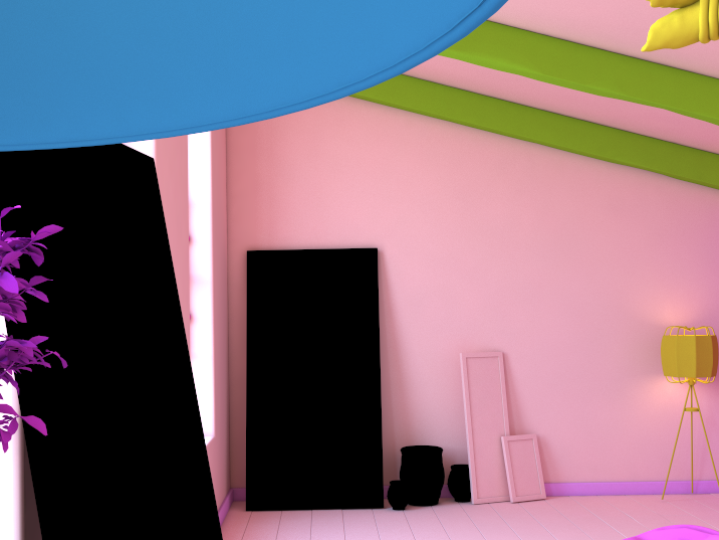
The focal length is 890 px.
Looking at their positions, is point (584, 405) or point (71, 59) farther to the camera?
point (584, 405)

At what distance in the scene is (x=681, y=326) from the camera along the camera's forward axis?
776 cm

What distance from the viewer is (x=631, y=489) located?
7866 millimetres

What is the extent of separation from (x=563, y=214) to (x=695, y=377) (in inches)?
69.8

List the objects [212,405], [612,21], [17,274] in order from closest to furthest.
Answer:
[17,274], [612,21], [212,405]

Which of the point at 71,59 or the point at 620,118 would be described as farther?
the point at 620,118

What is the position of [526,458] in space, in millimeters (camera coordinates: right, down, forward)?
(1448, 1629, 7721)

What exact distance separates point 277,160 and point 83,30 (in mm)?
7517

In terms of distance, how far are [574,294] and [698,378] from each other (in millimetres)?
1322

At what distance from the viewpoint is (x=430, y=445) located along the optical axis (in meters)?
7.73

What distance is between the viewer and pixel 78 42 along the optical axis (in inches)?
18.2

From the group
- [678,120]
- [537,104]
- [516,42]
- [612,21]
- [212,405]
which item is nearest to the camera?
[612,21]

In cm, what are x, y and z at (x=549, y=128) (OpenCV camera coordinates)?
(166, -123, 789)

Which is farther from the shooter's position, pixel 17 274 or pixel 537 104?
pixel 537 104

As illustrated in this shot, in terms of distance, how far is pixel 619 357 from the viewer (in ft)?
26.1

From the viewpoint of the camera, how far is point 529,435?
25.6 ft

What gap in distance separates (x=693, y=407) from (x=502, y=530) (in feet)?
7.21

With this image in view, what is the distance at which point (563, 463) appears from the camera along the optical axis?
25.8ft

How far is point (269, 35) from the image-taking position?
404 millimetres

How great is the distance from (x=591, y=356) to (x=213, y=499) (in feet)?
17.7

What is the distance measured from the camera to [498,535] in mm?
6444

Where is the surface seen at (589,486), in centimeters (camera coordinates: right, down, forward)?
(203, 190, 785)

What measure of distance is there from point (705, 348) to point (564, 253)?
4.62 ft
